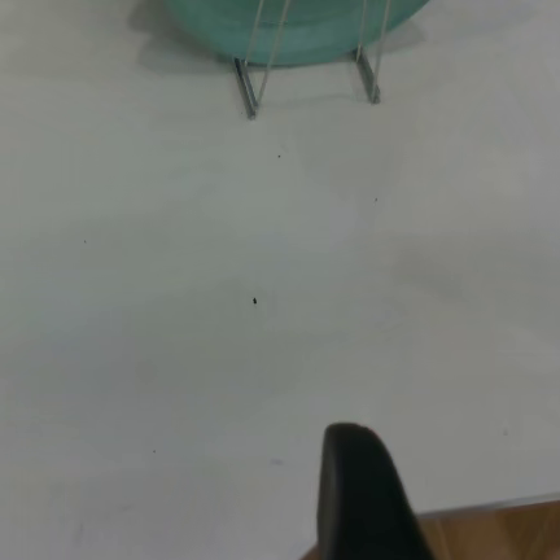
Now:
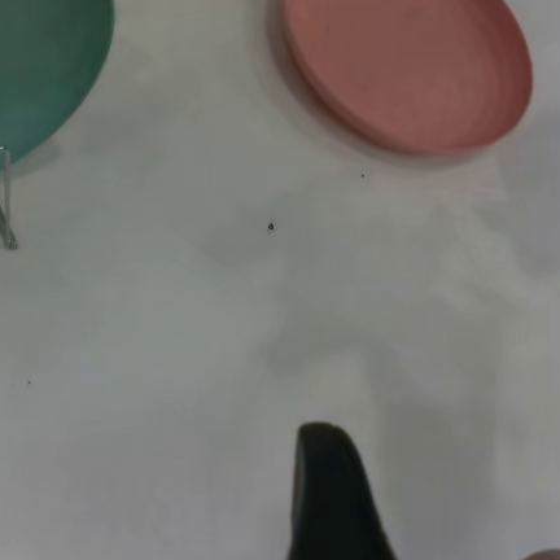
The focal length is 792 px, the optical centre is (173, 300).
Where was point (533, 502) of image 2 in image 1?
out of view
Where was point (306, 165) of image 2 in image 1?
out of view
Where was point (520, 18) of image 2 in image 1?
out of view
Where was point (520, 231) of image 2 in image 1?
out of view
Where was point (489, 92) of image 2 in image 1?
out of view
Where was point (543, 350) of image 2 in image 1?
out of view
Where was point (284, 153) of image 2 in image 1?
out of view
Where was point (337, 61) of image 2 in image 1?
out of view
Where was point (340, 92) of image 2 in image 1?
out of view
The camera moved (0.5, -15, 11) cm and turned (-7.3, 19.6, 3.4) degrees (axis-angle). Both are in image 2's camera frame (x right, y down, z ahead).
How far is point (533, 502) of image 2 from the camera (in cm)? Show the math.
Same point in image 1: out of view, so can't triangulate
Estimated depth ≈ 36.4 cm
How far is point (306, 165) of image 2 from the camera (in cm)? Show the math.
Same point in image 1: out of view, so can't triangulate
Estimated depth ≈ 42.0 cm
